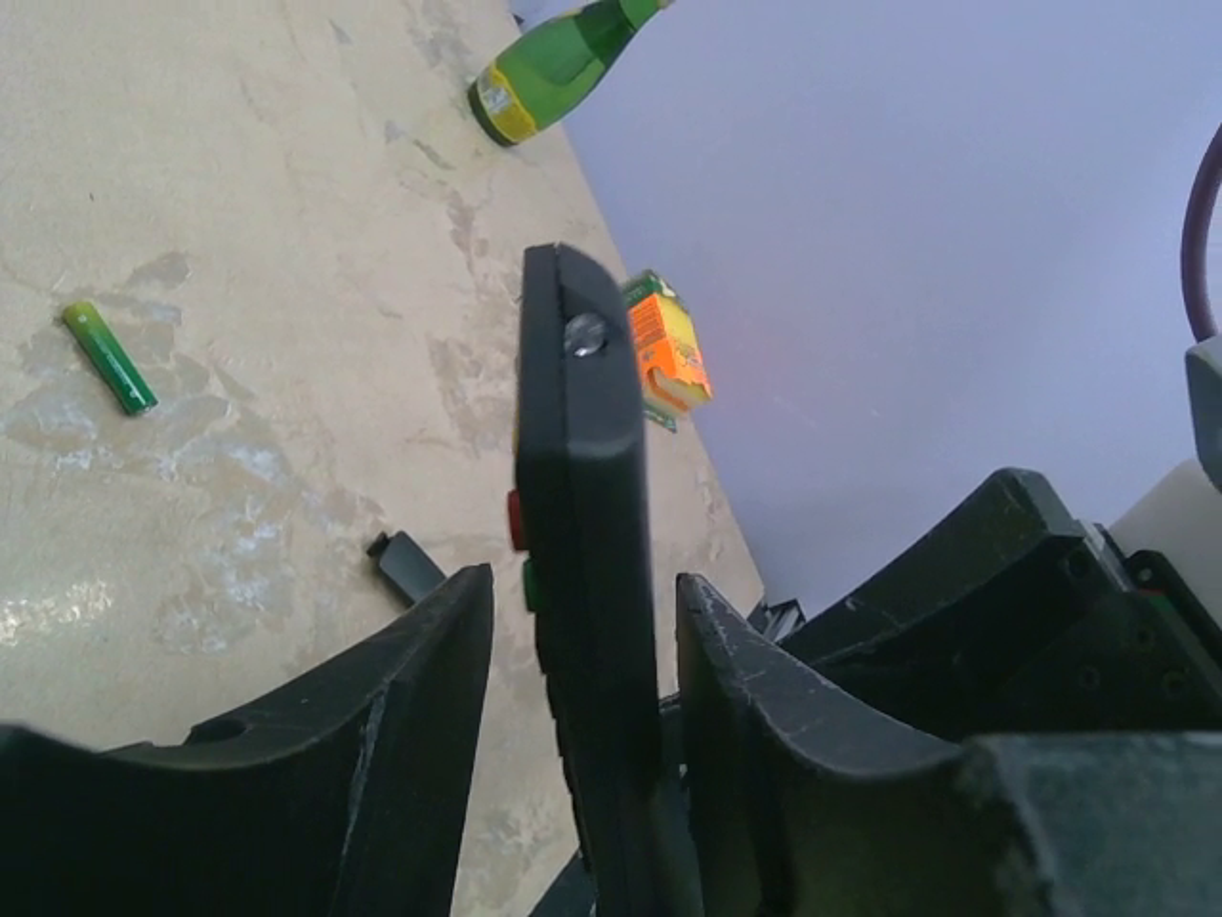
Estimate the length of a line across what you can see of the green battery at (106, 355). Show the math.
Actual size ~ 4.4 cm
Edge pixels: (71, 303), (144, 411)
Size in pixels = sqrt((144 - 71)**2 + (411 - 303)**2) = 130 px
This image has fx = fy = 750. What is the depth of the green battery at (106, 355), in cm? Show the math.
Depth = focal length * actual size / size in pixels = 750 * 4.4 / 130 = 25.4 cm
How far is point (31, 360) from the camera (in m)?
0.252
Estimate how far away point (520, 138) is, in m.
0.639
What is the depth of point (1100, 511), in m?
0.682
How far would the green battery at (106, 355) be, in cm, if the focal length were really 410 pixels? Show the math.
Depth = focal length * actual size / size in pixels = 410 * 4.4 / 130 = 13.9 cm
